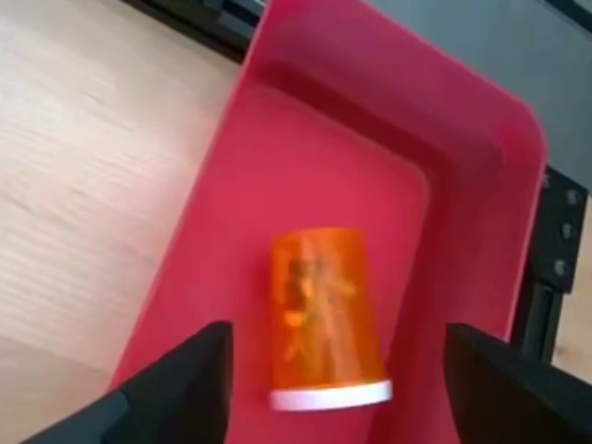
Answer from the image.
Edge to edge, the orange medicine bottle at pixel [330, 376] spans 40 mm.
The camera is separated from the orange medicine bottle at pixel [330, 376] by 197 mm.
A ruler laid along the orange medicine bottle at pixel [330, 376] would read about 69 mm.
